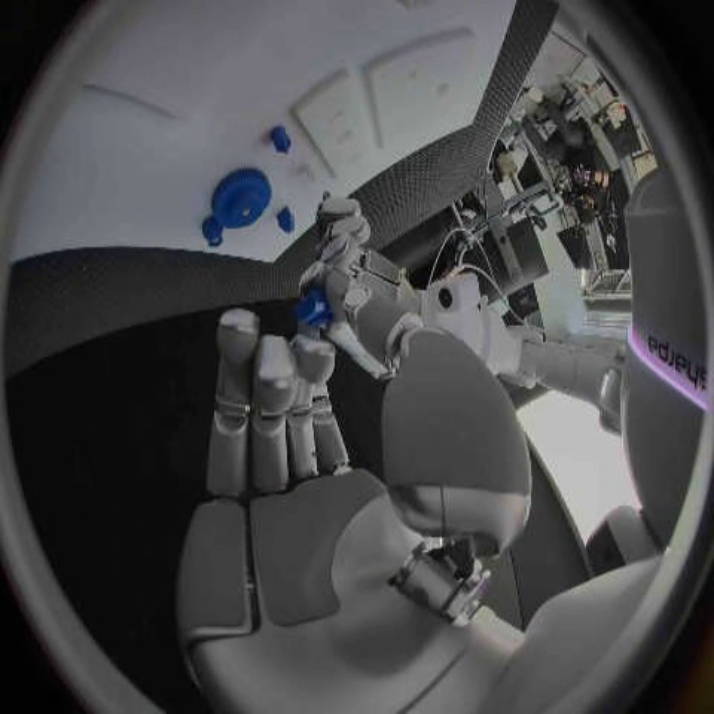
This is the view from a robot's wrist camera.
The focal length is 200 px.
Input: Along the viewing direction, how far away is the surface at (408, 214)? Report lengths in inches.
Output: 18.5
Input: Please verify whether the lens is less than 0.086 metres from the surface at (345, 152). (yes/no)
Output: no
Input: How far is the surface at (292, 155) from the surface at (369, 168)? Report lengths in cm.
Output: 12.3
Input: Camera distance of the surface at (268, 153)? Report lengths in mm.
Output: 137
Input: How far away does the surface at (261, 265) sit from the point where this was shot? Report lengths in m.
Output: 0.323
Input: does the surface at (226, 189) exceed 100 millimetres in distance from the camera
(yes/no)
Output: yes
